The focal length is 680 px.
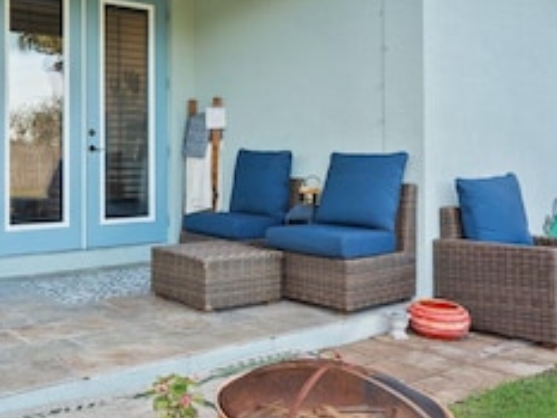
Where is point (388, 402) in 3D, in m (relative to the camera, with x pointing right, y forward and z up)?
(0.34, 2.53, -0.64)

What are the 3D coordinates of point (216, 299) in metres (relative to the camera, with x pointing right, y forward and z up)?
(-0.44, 4.61, -0.59)

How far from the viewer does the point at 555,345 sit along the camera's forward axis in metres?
4.70

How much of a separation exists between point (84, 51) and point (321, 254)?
2.83 m

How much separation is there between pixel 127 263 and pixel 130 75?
1793 mm

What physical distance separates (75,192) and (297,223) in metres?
2.03

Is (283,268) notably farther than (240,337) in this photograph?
Yes

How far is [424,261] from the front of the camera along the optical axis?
17.2ft

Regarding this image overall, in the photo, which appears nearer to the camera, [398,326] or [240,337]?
[240,337]

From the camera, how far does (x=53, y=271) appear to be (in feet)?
19.0

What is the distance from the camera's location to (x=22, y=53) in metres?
5.49

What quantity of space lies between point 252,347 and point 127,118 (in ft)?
9.93

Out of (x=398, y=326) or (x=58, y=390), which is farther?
(x=398, y=326)

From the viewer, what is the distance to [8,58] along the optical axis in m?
5.40

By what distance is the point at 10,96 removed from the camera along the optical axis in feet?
17.9

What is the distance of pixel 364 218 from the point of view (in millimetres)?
5063

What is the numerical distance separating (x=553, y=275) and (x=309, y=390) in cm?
265

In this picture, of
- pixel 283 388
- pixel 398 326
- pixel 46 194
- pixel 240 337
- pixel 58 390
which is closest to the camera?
pixel 283 388

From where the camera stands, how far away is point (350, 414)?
2506 mm

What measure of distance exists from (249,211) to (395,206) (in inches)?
50.8

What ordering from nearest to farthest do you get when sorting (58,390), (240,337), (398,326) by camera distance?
1. (58,390)
2. (240,337)
3. (398,326)

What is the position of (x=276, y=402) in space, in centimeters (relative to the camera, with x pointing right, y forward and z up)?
(-3, 255, -67)

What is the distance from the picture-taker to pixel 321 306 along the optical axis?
4886 millimetres
